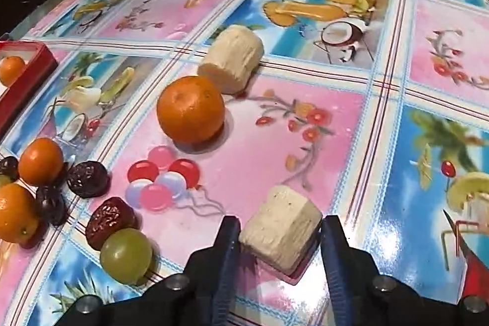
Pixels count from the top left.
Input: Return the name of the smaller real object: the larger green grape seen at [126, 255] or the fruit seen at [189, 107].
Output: larger green grape
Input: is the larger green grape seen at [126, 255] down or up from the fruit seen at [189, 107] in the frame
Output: down
